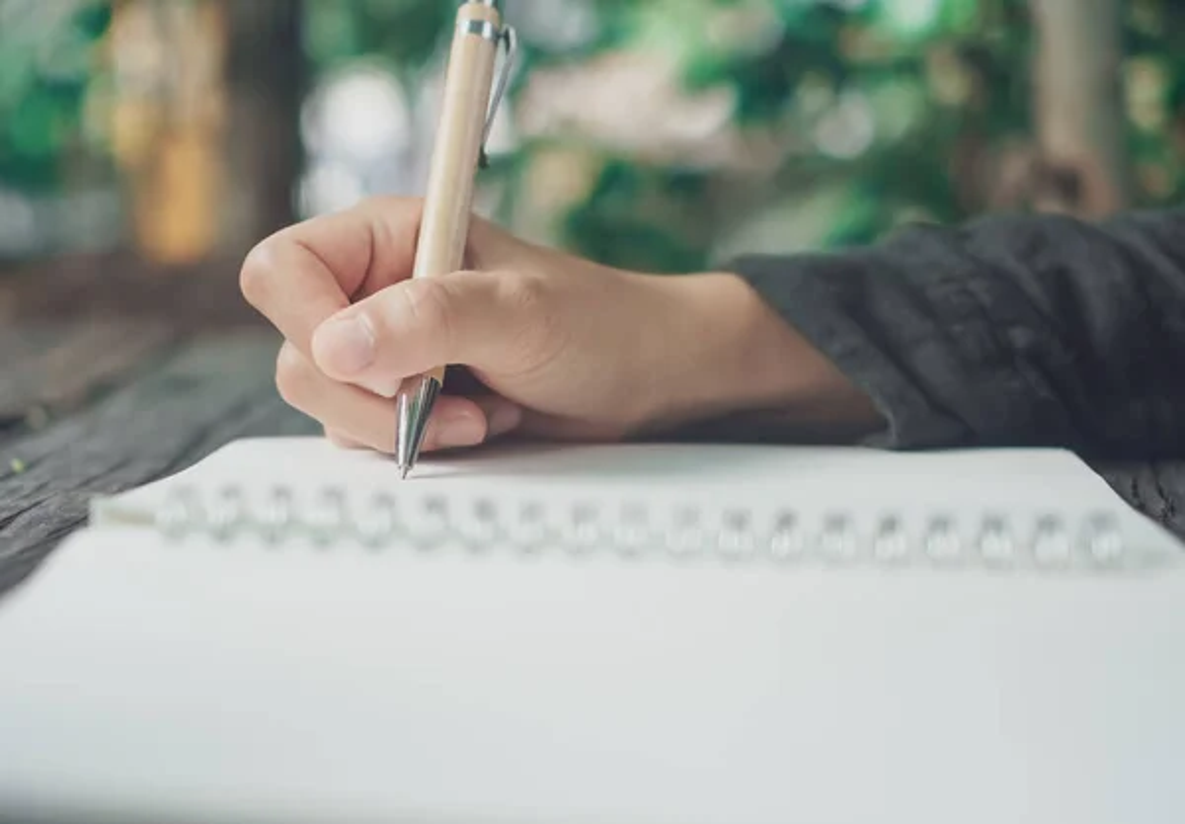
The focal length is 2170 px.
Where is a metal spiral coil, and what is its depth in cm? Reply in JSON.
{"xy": [646, 534], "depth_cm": 40.5}
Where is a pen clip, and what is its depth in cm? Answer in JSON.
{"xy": [498, 87], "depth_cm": 53.9}
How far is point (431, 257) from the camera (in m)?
0.504
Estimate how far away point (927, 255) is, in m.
0.558
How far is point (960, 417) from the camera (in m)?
0.527
